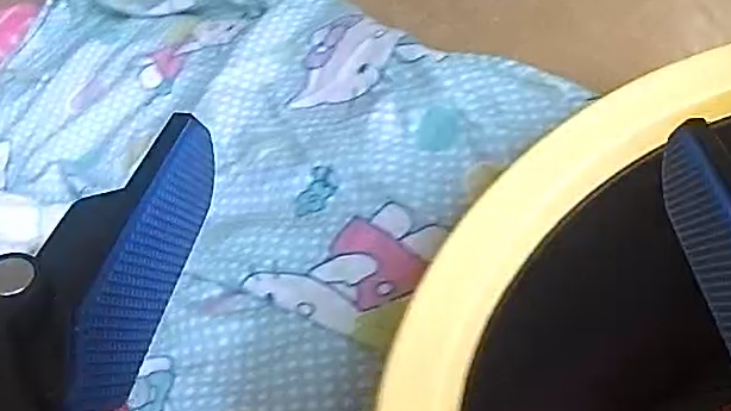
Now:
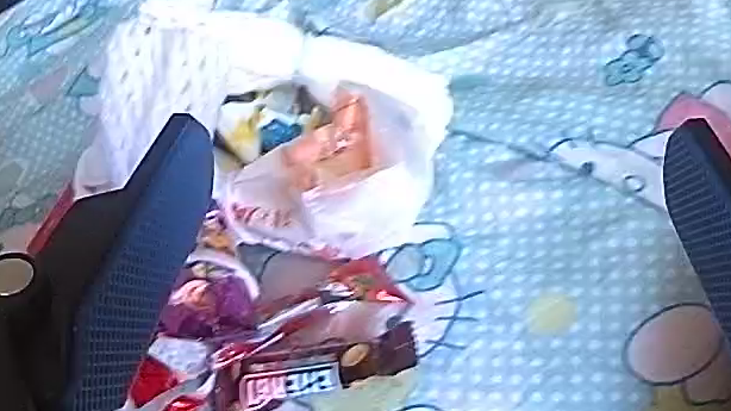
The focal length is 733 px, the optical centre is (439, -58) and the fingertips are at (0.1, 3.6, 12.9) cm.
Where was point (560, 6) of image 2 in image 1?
[263, 144]
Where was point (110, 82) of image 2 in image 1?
out of view
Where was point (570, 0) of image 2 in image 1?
[272, 137]
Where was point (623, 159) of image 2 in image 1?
[299, 286]
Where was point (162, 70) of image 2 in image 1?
out of view
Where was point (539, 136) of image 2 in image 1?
[233, 272]
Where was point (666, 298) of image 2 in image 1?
[342, 410]
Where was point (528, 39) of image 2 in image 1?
[238, 179]
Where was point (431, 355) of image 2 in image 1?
out of view
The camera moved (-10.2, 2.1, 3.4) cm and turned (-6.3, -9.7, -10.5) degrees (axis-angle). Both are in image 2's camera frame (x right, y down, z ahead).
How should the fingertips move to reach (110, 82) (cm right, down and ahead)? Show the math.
In image 1: out of view, so can't triangulate
Estimated depth ≈ 25.8 cm
Right of the camera ≈ -12.7 cm
Down from the camera ≈ 5.4 cm
From the fingertips = (right, down, depth) - fingertips = (-12.7, 5.4, 25.8) - (0.1, 3.6, 12.9) = (-12.8, 1.8, 12.9) cm
Between the fingers? no
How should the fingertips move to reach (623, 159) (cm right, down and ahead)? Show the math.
In image 1: (299, 286)
Lens distortion: too large to triangulate
Estimated depth ≈ 26.4 cm
Right of the camera ≈ 7.0 cm
Down from the camera ≈ 8.2 cm
From the fingertips = (right, down, depth) - fingertips = (7.0, 8.2, 26.4) - (0.1, 3.6, 12.9) = (6.9, 4.6, 13.5) cm
Between the fingers? no
